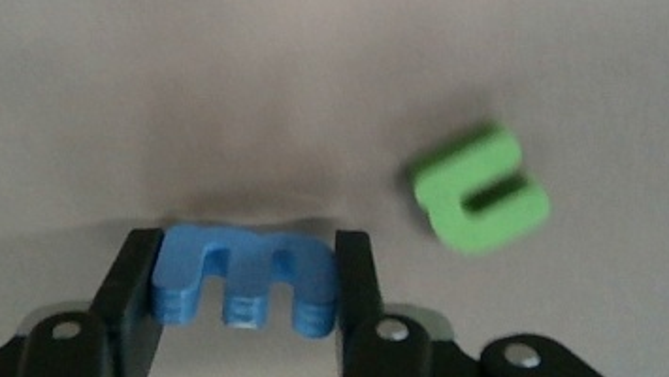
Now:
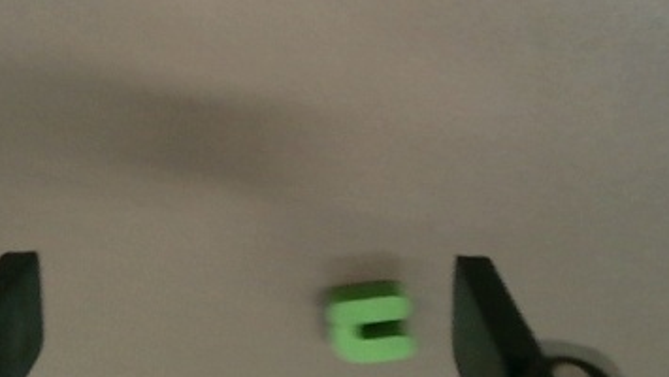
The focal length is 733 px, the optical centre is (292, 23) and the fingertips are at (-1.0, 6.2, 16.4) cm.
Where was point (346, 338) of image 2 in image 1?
[454, 223]
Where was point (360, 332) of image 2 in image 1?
[468, 209]
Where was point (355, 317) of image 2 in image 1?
[455, 188]
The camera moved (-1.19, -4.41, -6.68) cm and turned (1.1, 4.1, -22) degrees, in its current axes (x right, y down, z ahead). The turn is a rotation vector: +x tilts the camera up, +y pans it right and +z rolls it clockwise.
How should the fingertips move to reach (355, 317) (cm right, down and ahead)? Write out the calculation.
In image 1: (455, 188)
Lens distortion: small
With the camera's turn undone = (455, 188) rotated by (-1.1, -4.1, 22) degrees = (327, 240)
Disparity in y = 240 − 317 = -77 px
Pixels from centre = 240 − 23 = 217 px
Depth = (focal length × move down − pixels from centre × move ahead) ÷ disparity = (733 × (-4.41) − 217 × (-6.68)) ÷ (-77) = (-3232.53 − (-1449.56)) ÷ (-77) = -1782.97 ÷ (-77) = 23.2 cm
Right of the camera = (x − centre x) × depth ÷ focal length = (355 − 292) × 23.2 ÷ 733 = 2.0 cm
Down from the camera = (y − centre y) × depth ÷ focal length = (317 − 23) × 23.2 ÷ 733 = 9.3 cm
Offset = (right, down, depth) − fingertips = (2.0, 9.3, 23.2) − (-1.0, 6.2, 16.4) = (3.0, 3.1, 6.8) cm
Between the fingers? no
